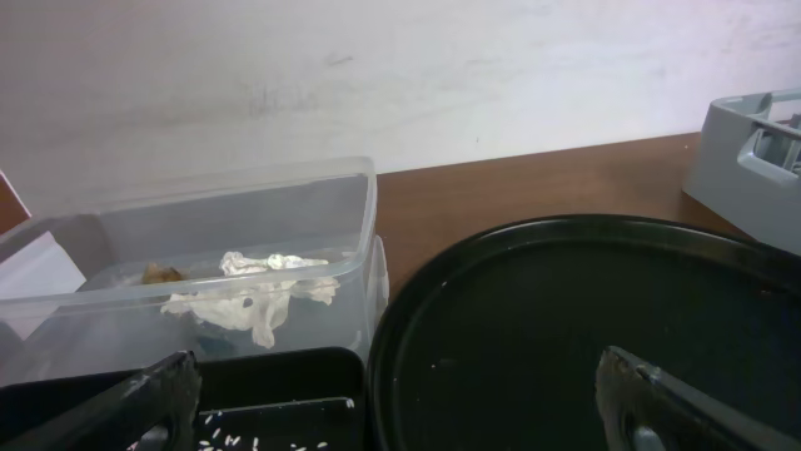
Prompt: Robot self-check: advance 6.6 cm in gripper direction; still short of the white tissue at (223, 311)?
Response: Yep

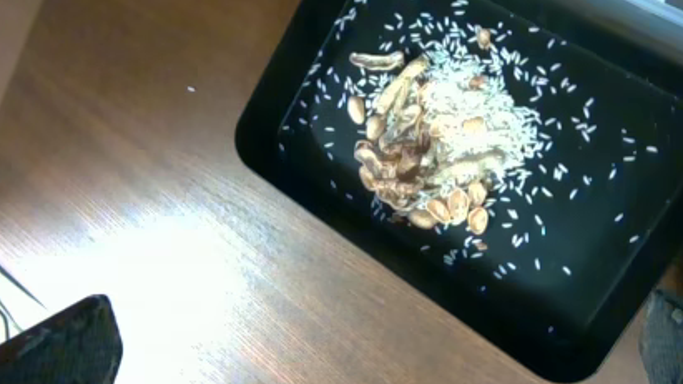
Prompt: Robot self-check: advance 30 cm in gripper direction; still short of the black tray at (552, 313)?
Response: Nope

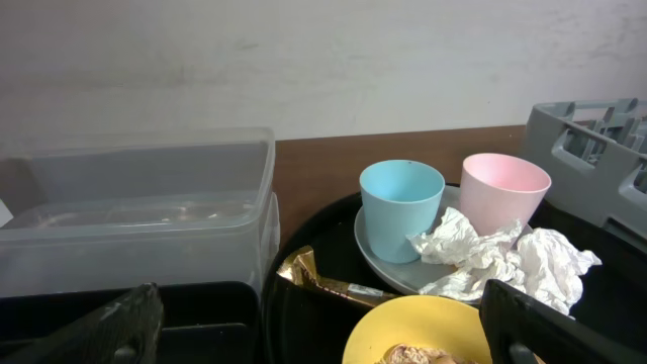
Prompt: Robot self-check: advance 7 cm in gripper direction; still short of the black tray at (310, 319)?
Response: Yep

